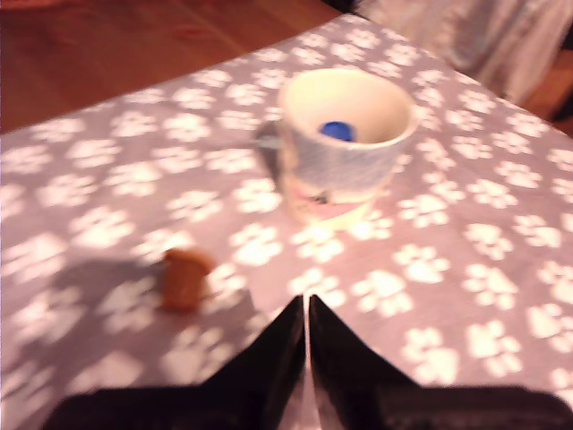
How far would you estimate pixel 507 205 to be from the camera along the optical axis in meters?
0.312

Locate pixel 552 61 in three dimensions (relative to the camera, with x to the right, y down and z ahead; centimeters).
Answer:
(31.3, -18.7, 48.1)

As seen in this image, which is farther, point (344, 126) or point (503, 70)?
point (503, 70)

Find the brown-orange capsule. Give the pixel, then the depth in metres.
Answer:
(184,277), 0.219 metres

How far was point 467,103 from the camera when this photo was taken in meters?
0.402

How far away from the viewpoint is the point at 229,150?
317 mm

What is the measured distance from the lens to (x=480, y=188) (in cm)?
32.3

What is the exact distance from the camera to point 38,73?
1.200ft

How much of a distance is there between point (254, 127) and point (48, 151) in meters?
0.157

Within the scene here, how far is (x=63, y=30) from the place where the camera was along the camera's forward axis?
422 millimetres

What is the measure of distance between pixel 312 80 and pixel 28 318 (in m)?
0.215

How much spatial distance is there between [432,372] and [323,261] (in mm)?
88

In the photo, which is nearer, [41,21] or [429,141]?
[429,141]

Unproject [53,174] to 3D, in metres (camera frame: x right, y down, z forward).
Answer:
(-0.165, -0.031, 0.284)

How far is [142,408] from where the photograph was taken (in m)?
0.055

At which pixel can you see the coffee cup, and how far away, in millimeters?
(344, 143), 217 millimeters

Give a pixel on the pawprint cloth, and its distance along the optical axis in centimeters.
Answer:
[466,296], 25.3 centimeters

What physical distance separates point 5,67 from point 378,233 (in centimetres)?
36.3

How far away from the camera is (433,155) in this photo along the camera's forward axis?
339 millimetres

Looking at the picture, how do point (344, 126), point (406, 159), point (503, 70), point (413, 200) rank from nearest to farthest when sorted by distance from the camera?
point (344, 126) < point (413, 200) < point (406, 159) < point (503, 70)
